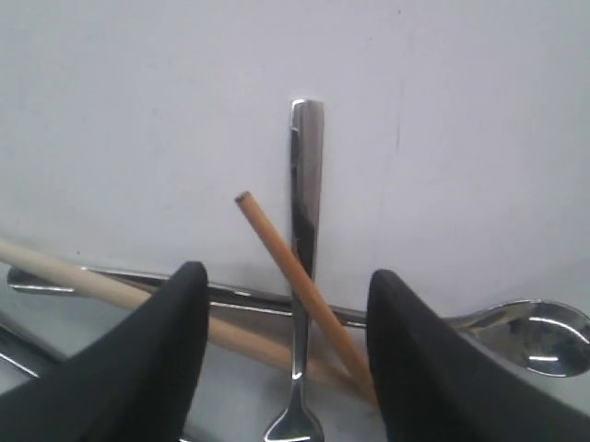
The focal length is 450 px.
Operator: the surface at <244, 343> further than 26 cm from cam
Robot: No.
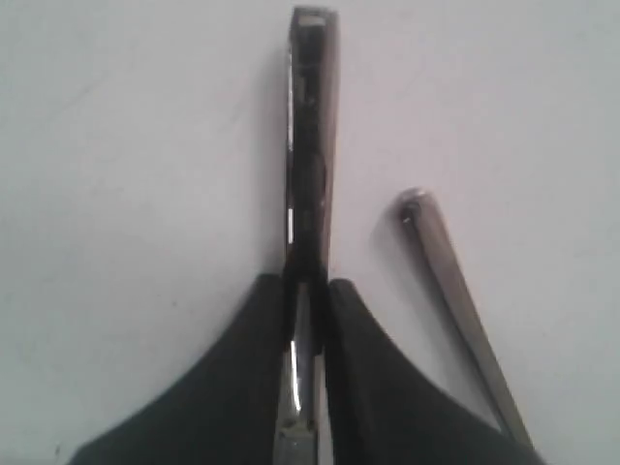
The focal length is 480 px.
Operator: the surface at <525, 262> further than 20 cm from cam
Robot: No.
